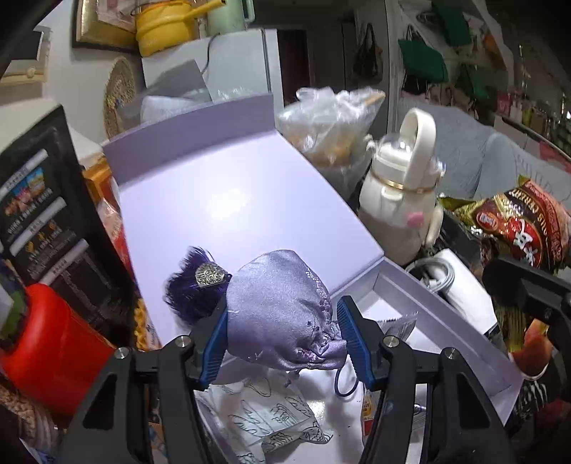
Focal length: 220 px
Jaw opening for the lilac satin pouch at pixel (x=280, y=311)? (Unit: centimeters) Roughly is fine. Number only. 5
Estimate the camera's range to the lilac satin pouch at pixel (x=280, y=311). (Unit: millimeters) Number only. 95
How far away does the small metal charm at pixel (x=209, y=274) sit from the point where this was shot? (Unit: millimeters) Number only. 125
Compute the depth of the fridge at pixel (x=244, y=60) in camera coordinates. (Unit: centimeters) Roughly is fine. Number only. 58
